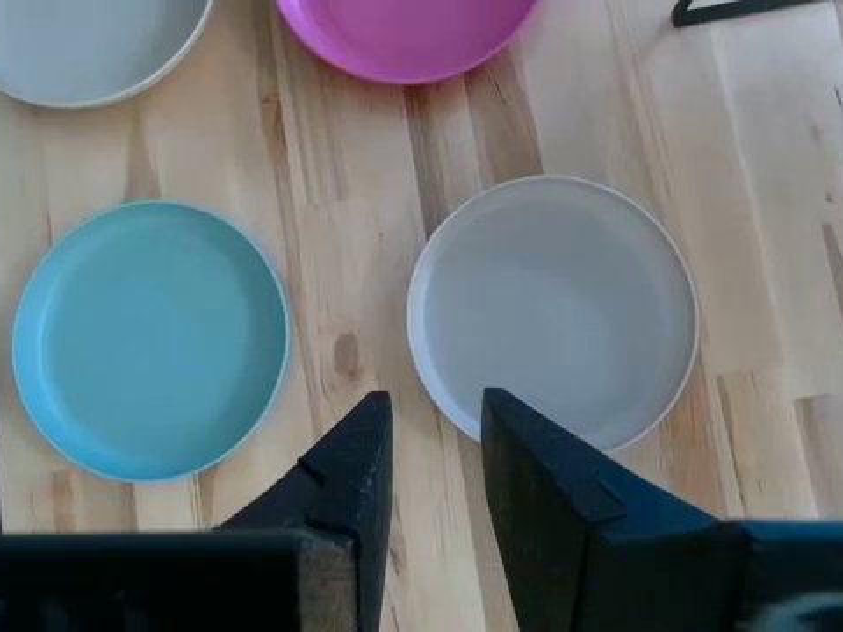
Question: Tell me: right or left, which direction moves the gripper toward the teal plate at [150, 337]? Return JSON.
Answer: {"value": "left"}

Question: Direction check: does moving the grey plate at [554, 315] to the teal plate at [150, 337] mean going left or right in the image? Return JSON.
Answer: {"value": "left"}

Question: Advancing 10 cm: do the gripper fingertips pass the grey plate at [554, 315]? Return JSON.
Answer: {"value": false}

